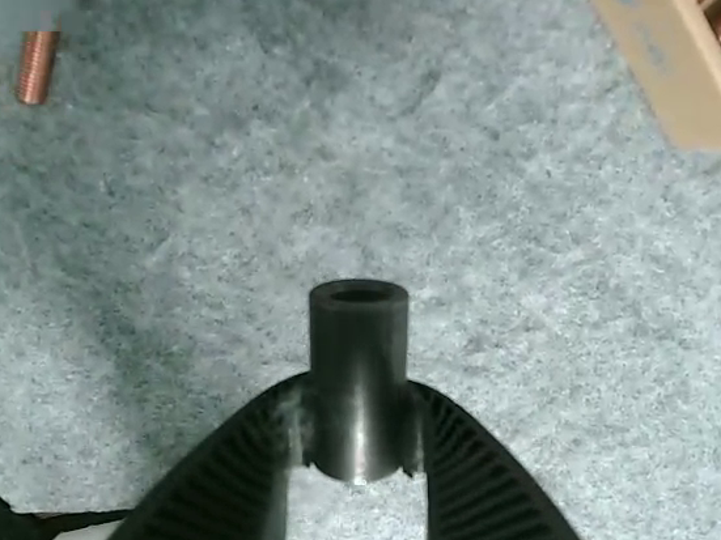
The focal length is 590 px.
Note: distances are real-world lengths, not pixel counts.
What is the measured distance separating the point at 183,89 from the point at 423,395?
0.493 ft

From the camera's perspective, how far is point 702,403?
250mm

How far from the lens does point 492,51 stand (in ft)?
0.695

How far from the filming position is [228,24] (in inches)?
8.25

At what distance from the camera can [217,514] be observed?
8.8cm

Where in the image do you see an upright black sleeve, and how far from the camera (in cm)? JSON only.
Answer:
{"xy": [359, 375], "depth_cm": 11.2}

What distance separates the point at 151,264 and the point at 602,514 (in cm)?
22.5

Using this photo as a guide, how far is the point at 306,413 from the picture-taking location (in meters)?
0.116

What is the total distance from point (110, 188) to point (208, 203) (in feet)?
0.116

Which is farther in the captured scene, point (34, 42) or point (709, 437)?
point (709, 437)

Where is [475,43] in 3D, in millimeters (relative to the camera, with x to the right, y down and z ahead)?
(41, -81, 211)

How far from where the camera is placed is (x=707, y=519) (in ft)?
0.873

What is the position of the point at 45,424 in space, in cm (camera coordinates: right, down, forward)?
(-13.0, 6.4, 25.0)

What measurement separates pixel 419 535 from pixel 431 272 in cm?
12.5

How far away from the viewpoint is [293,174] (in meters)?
0.223

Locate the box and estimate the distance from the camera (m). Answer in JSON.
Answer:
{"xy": [670, 60], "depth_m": 0.184}

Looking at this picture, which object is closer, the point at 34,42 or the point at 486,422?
the point at 34,42

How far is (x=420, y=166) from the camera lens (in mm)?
222

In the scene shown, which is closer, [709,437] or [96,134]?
[96,134]
